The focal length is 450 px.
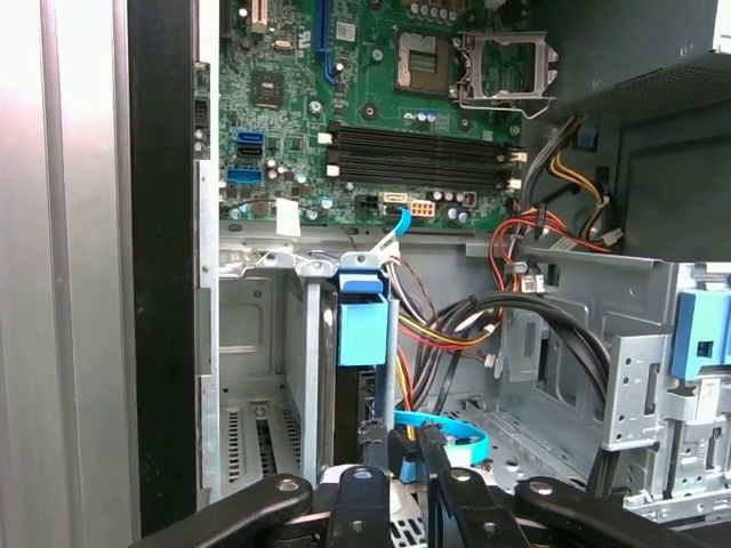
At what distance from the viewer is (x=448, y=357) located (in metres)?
0.380

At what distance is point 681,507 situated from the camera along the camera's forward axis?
0.245 m

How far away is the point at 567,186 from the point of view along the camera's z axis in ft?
1.268

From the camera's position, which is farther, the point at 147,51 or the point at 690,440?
the point at 690,440

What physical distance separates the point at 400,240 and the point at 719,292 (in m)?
0.200

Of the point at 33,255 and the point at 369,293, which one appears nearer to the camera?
the point at 369,293

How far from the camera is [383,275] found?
19.2cm

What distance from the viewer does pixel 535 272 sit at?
33.4 cm

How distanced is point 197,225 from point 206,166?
21 mm

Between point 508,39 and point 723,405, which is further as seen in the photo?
point 508,39

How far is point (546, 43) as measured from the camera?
32.9 centimetres

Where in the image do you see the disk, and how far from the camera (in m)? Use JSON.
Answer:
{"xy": [364, 344], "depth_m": 0.192}

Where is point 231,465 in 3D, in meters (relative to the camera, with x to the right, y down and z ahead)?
(-0.074, 0.102, 0.247)

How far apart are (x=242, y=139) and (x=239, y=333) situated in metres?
0.137

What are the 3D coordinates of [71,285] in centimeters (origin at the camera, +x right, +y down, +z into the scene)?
(-19.6, 0.4, 29.8)

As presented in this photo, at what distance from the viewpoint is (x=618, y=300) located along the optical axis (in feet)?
0.878

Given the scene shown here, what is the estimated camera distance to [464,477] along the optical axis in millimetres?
111

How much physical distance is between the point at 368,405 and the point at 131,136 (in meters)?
0.139
